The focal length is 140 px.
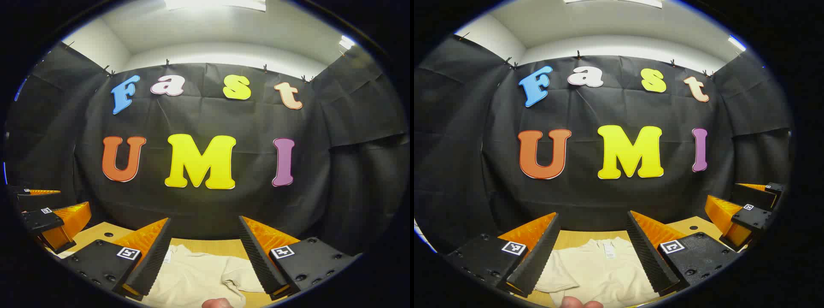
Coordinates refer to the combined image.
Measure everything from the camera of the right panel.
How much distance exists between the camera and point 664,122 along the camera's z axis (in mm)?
778

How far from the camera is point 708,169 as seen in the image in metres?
0.80

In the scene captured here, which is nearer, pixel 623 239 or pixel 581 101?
pixel 623 239

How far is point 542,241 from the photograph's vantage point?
69 millimetres

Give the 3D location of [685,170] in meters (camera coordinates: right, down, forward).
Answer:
(0.414, 0.109, 0.764)

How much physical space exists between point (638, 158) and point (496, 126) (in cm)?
86.8

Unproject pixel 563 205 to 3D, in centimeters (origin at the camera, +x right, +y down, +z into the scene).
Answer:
(-28.7, 31.4, 63.4)

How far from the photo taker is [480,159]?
48.0 centimetres

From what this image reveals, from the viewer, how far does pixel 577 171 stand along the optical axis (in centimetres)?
66.7

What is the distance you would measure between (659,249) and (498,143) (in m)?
0.88

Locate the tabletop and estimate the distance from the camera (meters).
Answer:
[579, 238], 0.543 meters

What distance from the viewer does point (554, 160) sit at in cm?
65.7

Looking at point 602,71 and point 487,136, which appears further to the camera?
point 602,71

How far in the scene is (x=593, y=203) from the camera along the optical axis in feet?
2.18

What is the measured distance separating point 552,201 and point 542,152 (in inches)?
12.04

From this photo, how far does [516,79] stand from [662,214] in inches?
55.25

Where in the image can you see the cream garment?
(596, 273)

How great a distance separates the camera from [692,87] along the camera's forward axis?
83.2 cm
